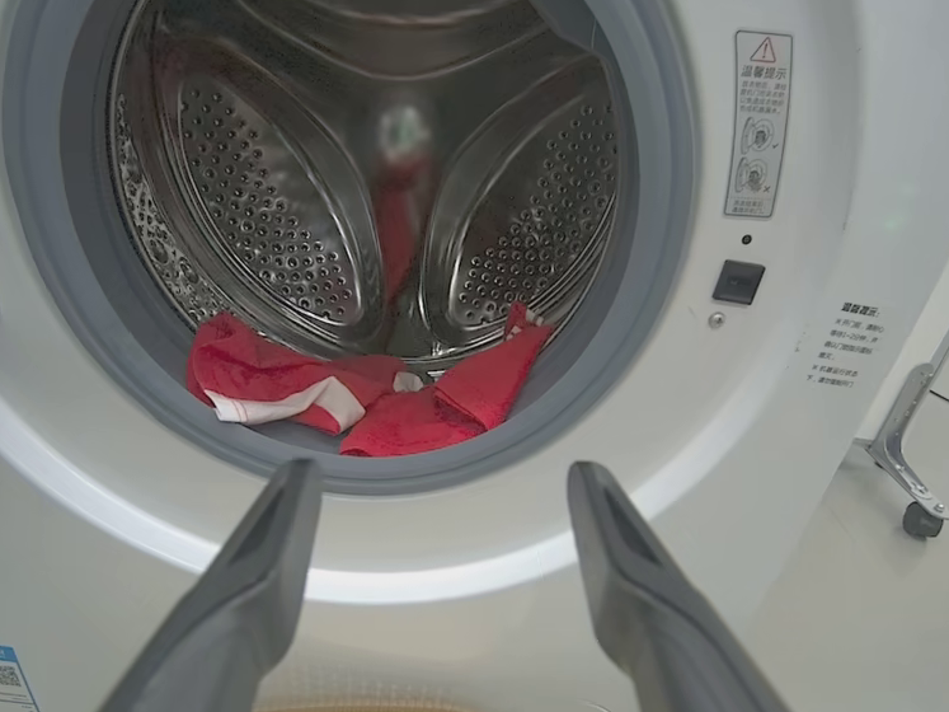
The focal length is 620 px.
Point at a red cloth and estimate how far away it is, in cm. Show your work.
Position in the image: (259, 383)
Edge pixels: (189, 357), (370, 405)
Span in the image = sqrt((370 - 189)^2 + (405 - 357)^2) = 187 px
Real span: about 10.8 cm
Depth = focal length * real span / span in the image = 620 * 10.8 / 187 = 35.8 cm
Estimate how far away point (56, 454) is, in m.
0.351
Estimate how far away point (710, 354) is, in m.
0.319
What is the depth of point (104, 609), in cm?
41.2
